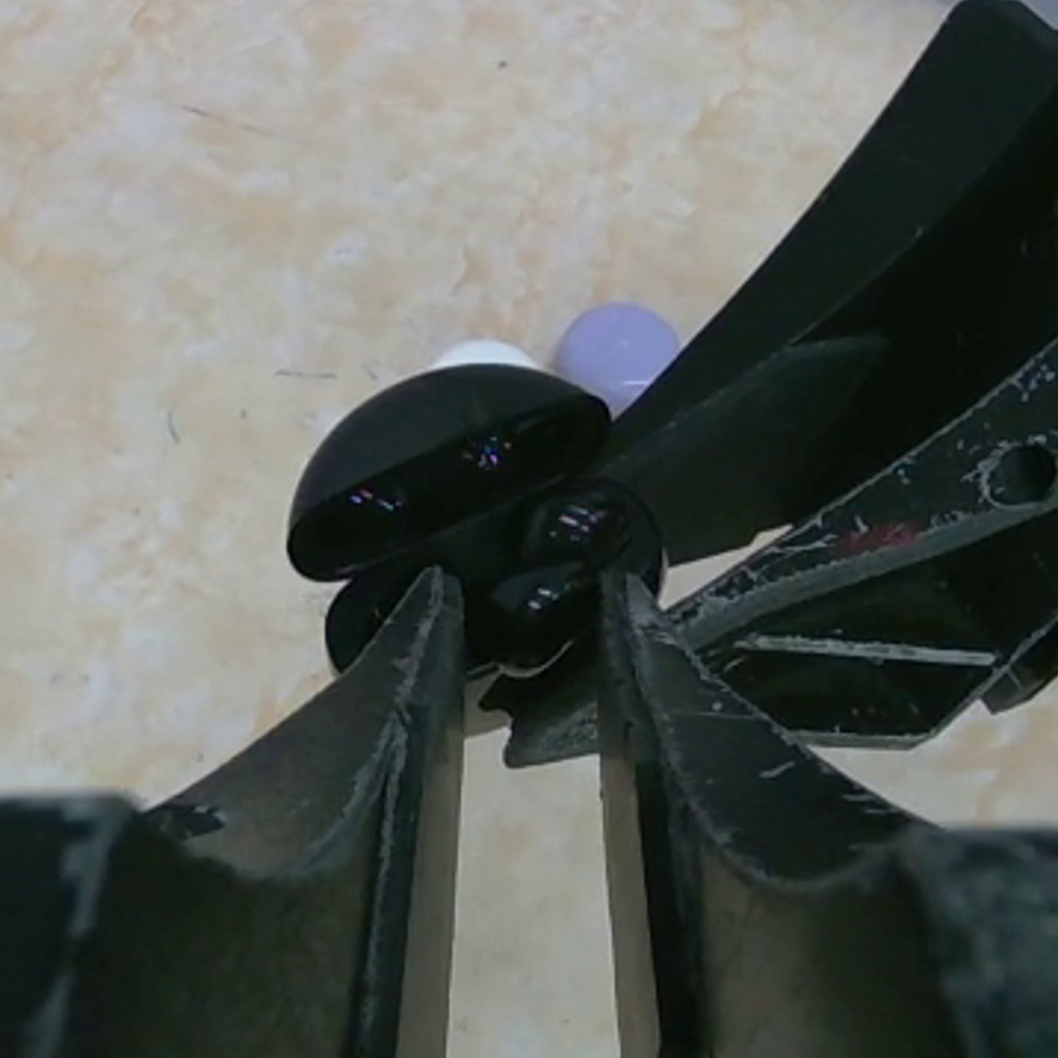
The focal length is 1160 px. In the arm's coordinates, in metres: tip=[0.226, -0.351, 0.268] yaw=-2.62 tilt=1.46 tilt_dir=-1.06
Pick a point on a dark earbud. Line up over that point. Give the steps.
Dark earbud: pixel (536, 604)
Spot straight below the gripper: (522, 965)
Error right in the image ≈ -0.001 m
Error up in the image ≈ 0.000 m
Image right, in the arm's axes = (cos(yaw), sin(yaw)) = (cos(-2.62), sin(-2.62)) = (-0.867, -0.498)
Image up, in the arm's axes = (-sin(yaw), cos(yaw)) = (0.498, -0.867)
Move = error right * image right + error up * image up = -0.001 * (-0.867, -0.498) + 0.000 * (0.498, -0.867) = (0.001, 0.000) m
New position = tip + move = (0.226, -0.351) + (0.001, 0.000) = (0.227, -0.351) m
Distance to move = sqrt(0.001^2 + 0.000^2) = 0.001 m
Lined up already (within 0.02 m)? 0.001 < 0.02, so yes
